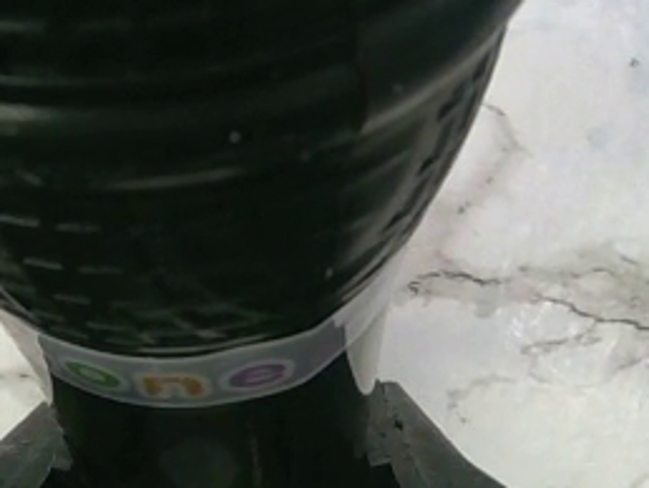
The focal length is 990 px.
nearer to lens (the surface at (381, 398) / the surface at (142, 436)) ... surface at (142, 436)
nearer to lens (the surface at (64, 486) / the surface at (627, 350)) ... surface at (64, 486)
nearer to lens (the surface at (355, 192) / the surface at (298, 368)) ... surface at (355, 192)
